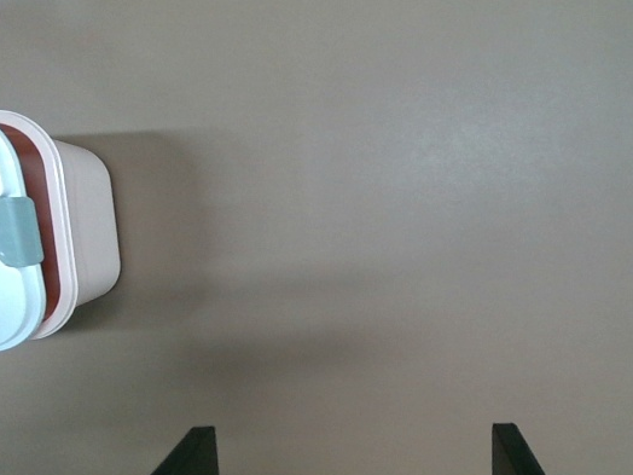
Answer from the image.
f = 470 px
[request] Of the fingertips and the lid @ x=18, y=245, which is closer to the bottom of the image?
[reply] The fingertips.
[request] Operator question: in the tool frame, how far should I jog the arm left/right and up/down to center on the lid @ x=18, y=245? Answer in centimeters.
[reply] Left by 34 centimeters, up by 4 centimeters.
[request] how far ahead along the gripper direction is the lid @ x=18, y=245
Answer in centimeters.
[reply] About 29 centimeters.
